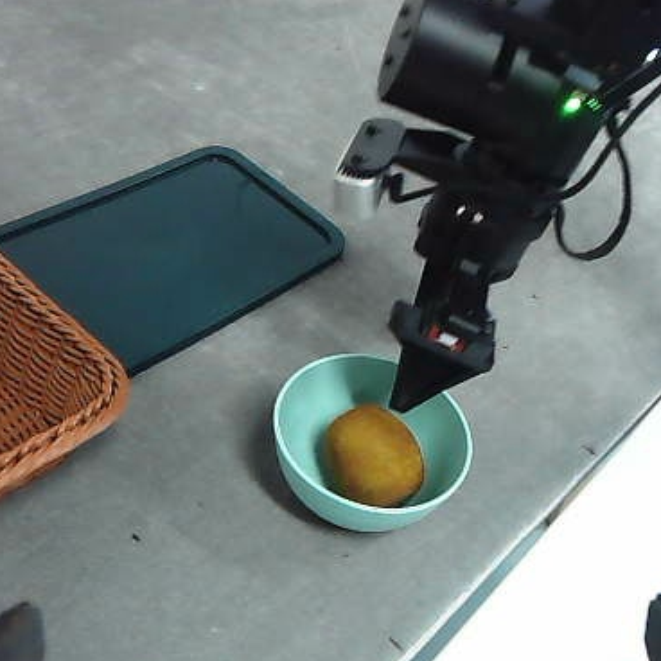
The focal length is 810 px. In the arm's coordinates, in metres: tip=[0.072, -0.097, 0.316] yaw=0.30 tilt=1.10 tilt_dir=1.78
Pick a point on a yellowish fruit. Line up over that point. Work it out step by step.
Yellowish fruit: at (376, 457)
Going straight down, the gripper lands: below the image
Error right in the image ≈ 0.061 m
Error up in the image ≈ 0.248 m
Image right, in the arm's axes = (cos(yaw), sin(yaw)) = (cos(0.30), sin(0.30)) = (0.955, 0.296)
Image up, in the arm's axes = (-sin(yaw), cos(yaw)) = (-0.296, 0.955)
Move = error right · image right + error up · image up = 0.061 · (0.955, 0.296) + 0.248 · (-0.296, 0.955) = (-0.015, 0.255) m
Goal = tip + move = (0.072, -0.097) + (-0.015, 0.255) = (0.057, 0.158) m
Length of the move = √((-0.015)² + 0.255²) = 0.255 m
Lined up already (within 0.02 m)? 0.255 ≥ 0.02, so no
